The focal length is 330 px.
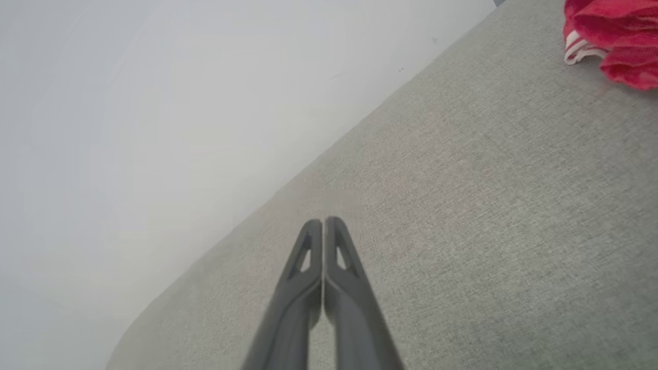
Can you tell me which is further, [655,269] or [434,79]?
[434,79]

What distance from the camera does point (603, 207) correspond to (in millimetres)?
164

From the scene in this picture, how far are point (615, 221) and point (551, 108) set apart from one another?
0.09 metres

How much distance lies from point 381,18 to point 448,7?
0.12 metres

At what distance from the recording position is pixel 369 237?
26.5cm

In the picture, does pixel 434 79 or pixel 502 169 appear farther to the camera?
pixel 434 79

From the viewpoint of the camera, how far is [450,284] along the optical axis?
19.7 centimetres

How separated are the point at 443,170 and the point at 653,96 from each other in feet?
0.41

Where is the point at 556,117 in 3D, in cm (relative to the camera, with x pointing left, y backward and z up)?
(-14.8, -21.3, 4.4)

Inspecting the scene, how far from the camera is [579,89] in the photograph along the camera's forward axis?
214mm

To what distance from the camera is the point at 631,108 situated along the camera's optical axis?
18.3 centimetres

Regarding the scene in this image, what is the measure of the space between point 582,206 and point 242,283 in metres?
0.32

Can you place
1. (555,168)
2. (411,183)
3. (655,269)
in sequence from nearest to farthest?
(655,269), (555,168), (411,183)

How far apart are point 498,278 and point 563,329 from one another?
0.04 meters

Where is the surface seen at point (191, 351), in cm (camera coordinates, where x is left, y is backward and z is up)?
(15.4, -36.2, -18.6)

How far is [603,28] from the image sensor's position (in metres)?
0.18

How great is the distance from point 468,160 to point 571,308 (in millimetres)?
118

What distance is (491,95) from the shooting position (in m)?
0.27

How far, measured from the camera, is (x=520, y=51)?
278 mm

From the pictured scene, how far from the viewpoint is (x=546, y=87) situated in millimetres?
234

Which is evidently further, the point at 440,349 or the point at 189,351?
the point at 189,351

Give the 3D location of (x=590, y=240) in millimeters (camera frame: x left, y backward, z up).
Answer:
(-127, -160, -27)

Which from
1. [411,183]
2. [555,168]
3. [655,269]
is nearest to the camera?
[655,269]
